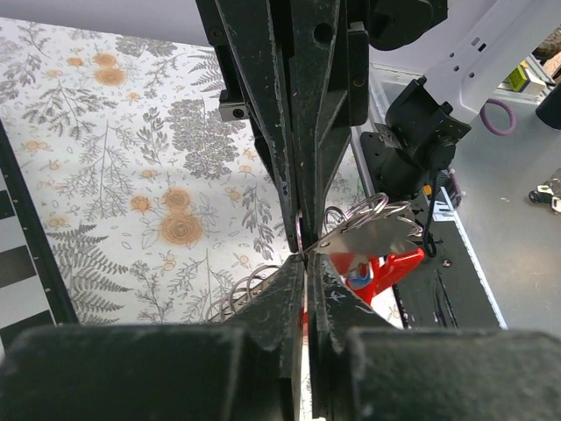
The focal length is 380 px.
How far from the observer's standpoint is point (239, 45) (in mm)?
142

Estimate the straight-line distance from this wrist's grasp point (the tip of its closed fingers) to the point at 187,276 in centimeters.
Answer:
27.0

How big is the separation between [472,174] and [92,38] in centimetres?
62.7

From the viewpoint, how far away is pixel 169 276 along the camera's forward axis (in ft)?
1.278

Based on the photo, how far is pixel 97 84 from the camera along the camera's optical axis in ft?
1.781

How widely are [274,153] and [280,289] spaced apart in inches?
2.41

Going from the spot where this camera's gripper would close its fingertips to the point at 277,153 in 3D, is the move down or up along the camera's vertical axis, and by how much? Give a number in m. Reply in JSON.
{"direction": "up", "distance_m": 0.042}

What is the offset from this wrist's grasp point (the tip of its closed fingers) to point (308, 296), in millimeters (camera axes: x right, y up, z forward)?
(-4, -3, -47)

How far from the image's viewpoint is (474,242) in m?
0.488

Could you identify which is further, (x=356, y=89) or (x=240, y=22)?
(x=356, y=89)

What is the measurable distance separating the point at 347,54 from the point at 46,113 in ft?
1.507

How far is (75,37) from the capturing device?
59.8 cm

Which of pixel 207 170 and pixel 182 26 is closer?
pixel 207 170

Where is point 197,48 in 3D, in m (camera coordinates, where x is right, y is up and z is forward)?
(-0.135, 0.268, 0.640)

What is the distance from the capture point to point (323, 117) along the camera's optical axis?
0.164 metres

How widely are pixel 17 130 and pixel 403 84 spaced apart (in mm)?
606

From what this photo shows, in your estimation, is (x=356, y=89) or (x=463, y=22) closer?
(x=356, y=89)

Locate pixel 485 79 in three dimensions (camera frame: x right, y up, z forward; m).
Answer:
(0.210, 0.134, 0.367)

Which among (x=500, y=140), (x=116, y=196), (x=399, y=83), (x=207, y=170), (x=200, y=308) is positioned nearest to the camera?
(x=200, y=308)

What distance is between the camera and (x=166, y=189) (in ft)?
1.491

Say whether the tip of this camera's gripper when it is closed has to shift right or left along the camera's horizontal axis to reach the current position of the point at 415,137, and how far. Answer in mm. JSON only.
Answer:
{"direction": "right", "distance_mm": 141}

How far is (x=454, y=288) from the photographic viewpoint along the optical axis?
0.434 metres

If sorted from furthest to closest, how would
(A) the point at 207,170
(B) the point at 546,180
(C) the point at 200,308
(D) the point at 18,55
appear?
1. (B) the point at 546,180
2. (D) the point at 18,55
3. (A) the point at 207,170
4. (C) the point at 200,308

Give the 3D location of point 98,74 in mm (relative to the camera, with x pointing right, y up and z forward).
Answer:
(-254, 191, 555)

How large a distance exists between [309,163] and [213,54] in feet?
1.850

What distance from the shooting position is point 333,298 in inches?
3.71

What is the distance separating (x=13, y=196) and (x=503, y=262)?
571 mm
